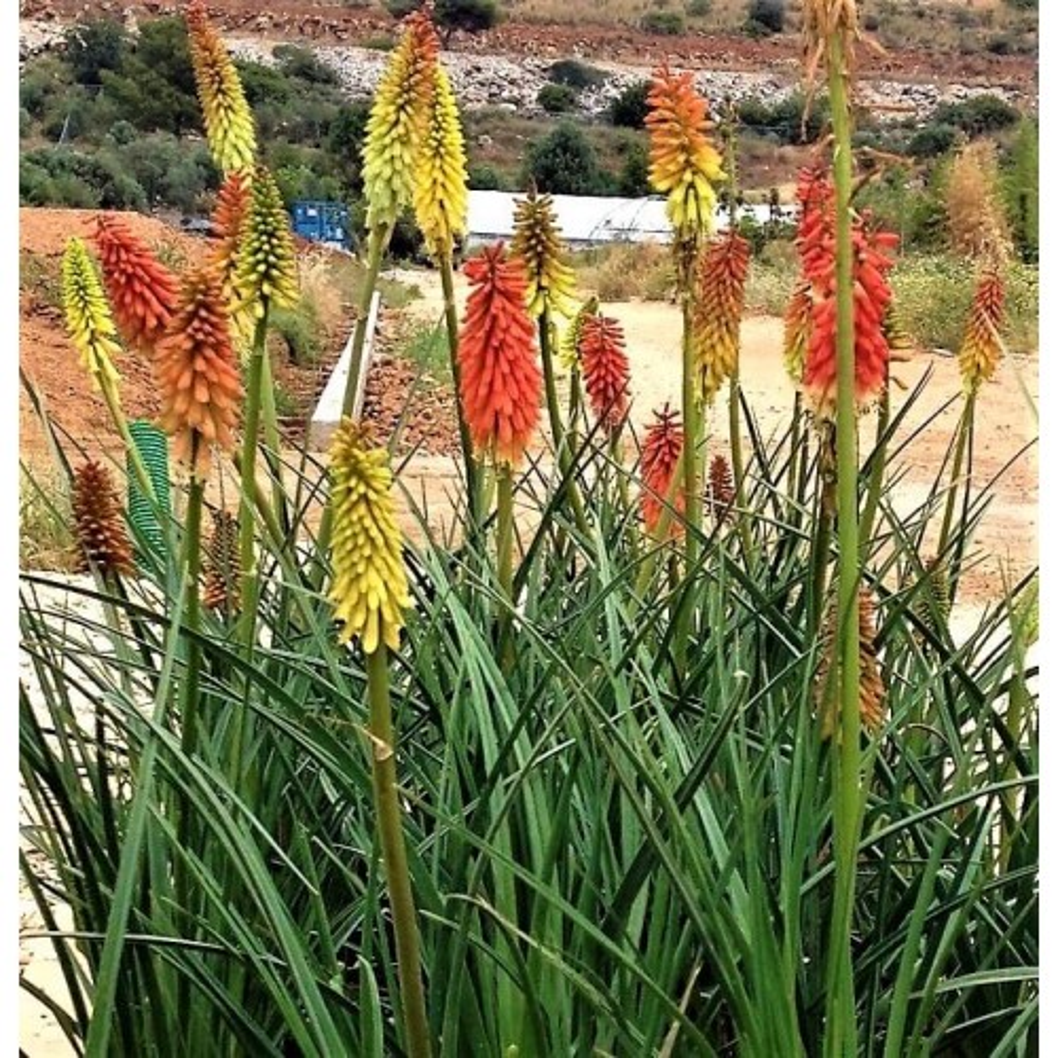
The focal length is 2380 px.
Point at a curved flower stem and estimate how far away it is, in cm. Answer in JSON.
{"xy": [458, 390], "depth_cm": 218.9}
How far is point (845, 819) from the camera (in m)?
1.639
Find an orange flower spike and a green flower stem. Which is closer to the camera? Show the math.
Orange flower spike: pixel (498, 358), depth ≈ 207.4 cm
Green flower stem: pixel (248, 487), depth ≈ 184.2 cm
Compare the depths: 184.2 < 207.4
Closer: green flower stem
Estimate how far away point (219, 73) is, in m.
2.251
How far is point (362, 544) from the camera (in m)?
1.521
